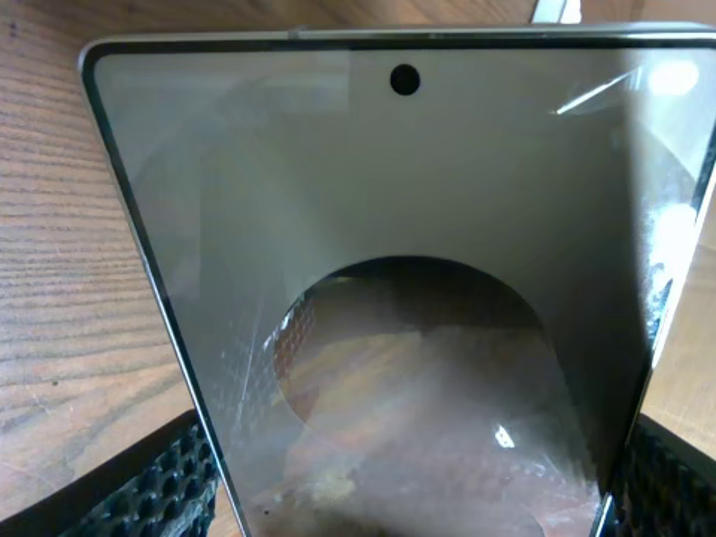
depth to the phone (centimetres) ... 7.1
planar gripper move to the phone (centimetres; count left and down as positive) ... -0.1, -5.1
